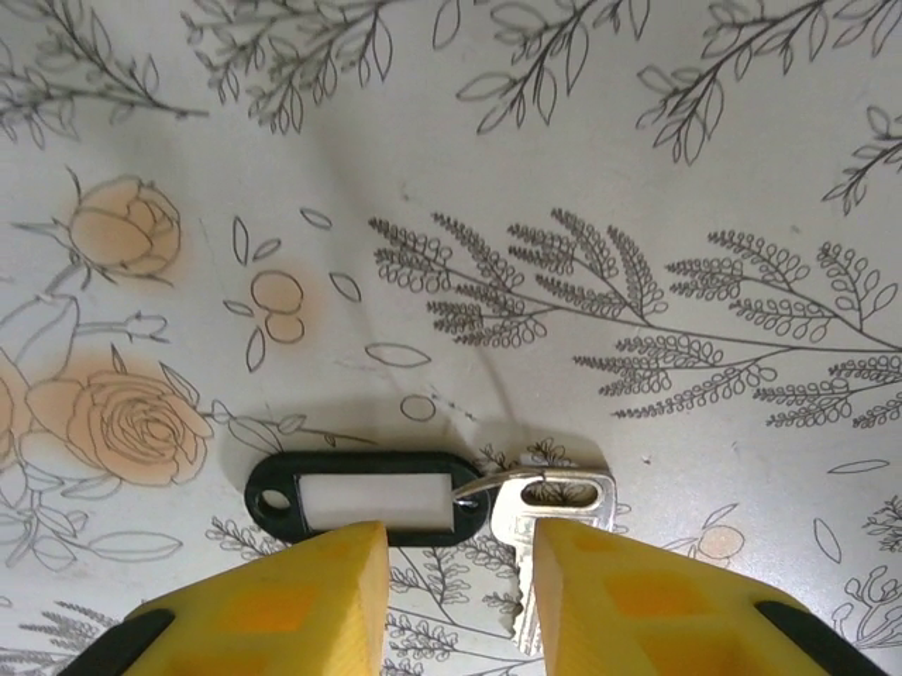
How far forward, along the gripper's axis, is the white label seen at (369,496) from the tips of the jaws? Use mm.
16 mm
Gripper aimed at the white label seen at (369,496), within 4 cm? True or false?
True
